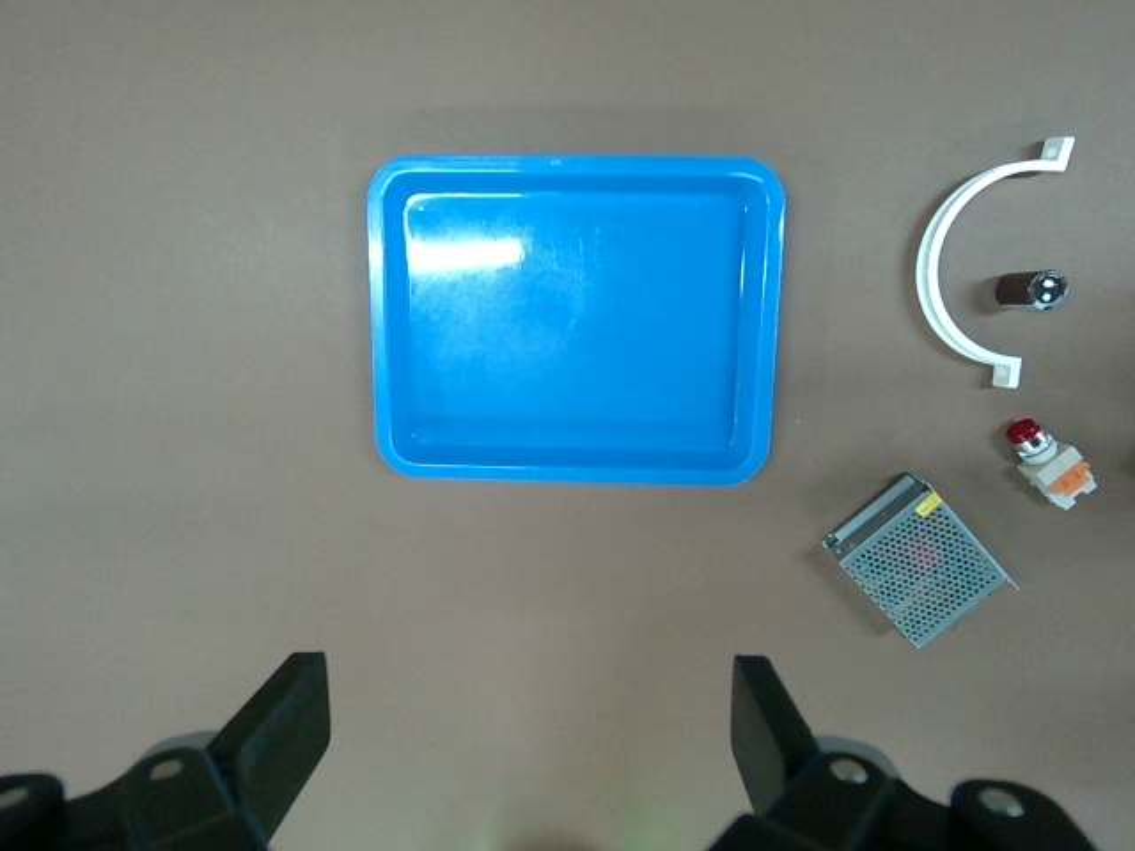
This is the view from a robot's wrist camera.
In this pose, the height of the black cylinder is 2 in.
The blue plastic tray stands 1 in high.
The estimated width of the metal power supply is 5 in.
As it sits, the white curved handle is 1 in tall.
